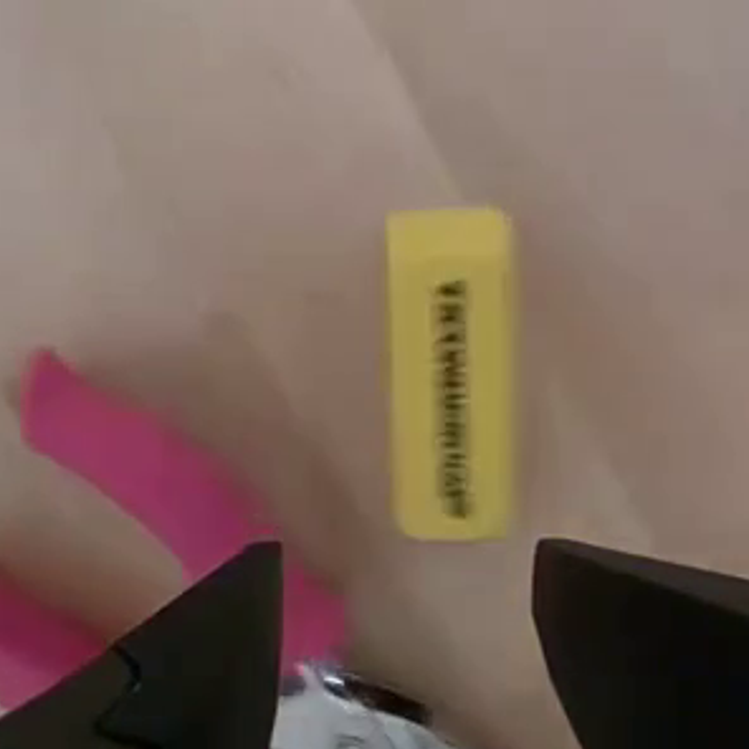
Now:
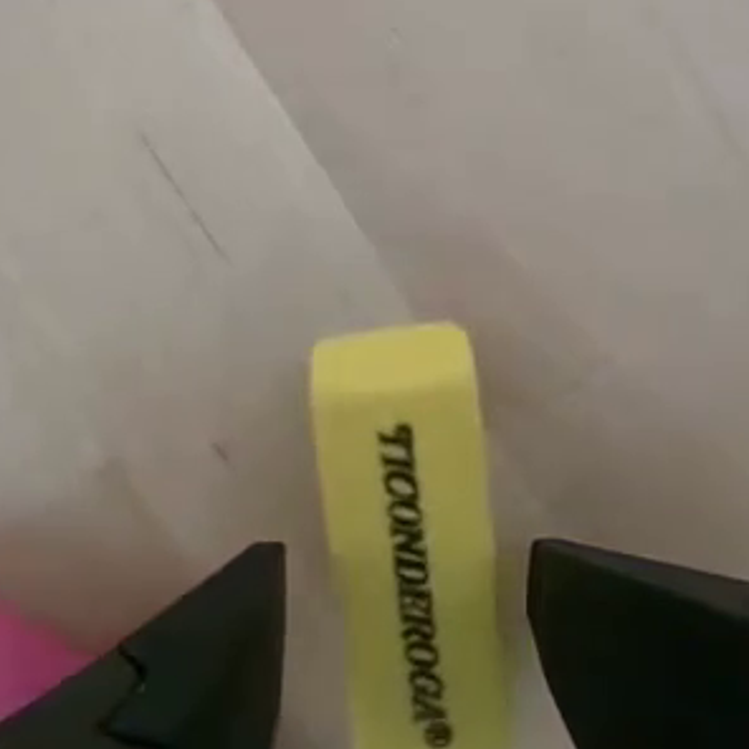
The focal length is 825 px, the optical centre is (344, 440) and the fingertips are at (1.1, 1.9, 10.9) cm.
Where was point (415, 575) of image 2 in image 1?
[457, 392]
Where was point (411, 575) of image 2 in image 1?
[453, 392]
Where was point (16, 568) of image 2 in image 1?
[151, 383]
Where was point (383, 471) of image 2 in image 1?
[439, 315]
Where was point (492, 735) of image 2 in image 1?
[505, 510]
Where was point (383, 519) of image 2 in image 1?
[435, 351]
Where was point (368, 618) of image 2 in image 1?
[413, 423]
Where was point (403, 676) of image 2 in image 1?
[438, 465]
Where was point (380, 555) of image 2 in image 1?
[430, 377]
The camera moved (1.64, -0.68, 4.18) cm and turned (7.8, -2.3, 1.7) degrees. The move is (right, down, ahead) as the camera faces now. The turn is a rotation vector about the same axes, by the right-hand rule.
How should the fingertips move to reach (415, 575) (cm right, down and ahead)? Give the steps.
In image 1: (457, 392)
Lens distortion: small
Corrected for the turn = (457, 392) rotated by (-7.8, 2.3, -1.7) degrees = (491, 501)
Parallax in x = 491 − 415 = 76 px
Pixels from centre = 491 − 344 = 147 px
Depth = (focal length × move right − pixels from centre × move ahead) / parallax = (825 × 1.64 − 147 × 4.18) / 76 = (1353 − 614.46) / 76 = 738.54 / 76 = 9.7 cm
Right of the camera = (x − centre x) × depth / focal length = (415 − 344) × 9.7 / 825 = 0.8 cm
Down from the camera = (y − centre y) × depth / focal length = (575 − 440) × 9.7 / 825 = 1.6 cm
From the fingertips = (right, down, depth) − fingertips = (0.8, 1.6, 9.7) − (1.1, 1.9, 10.9) = (-0.3, -0.3, -1.2) cm
If I closed now, would that point be between the fingertips? yes
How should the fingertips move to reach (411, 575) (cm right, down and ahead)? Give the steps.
In image 1: (453, 392)
Lens distortion: small
Corrected for the turn = (453, 392) rotated by (-7.8, 2.3, -1.7) degrees = (487, 501)
Parallax in x = 487 − 411 = 76 px
Pixels from centre = 487 − 344 = 143 px
Depth = (focal length × move right − pixels from centre × move ahead) / parallax = (825 × 1.64 − 143 × 4.18) / 76 = (1353 − 597.74) / 76 = 755.26 / 76 = 9.9 cm
Right of the camera = (x − centre x) × depth / focal length = (411 − 344) × 9.9 / 825 = 0.8 cm
Down from the camera = (y − centre y) × depth / focal length = (575 − 440) × 9.9 / 825 = 1.6 cm
From the fingertips = (right, down, depth) − fingertips = (0.8, 1.6, 9.9) − (1.1, 1.9, 10.9) = (-0.3, -0.3, -1.0) cm
If I closed now, would that point be between the fingertips? yes
